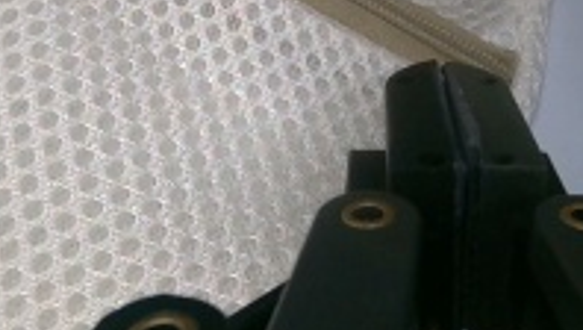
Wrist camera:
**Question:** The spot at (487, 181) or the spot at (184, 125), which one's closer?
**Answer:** The spot at (487, 181).

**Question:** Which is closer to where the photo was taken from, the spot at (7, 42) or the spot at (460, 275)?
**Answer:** The spot at (460, 275).

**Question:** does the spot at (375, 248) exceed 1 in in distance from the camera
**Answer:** Yes.

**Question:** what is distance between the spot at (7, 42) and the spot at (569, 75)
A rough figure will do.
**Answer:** Around 4 in.

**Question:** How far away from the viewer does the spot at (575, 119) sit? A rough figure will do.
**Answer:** Around 5 in.

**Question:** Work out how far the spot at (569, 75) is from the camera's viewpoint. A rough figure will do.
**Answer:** Around 5 in.

